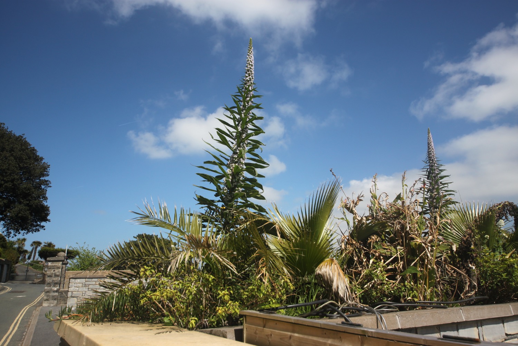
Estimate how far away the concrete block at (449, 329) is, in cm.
356.2
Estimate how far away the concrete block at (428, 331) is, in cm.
342.6
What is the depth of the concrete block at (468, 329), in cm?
371.9
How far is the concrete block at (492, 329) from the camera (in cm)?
396.9
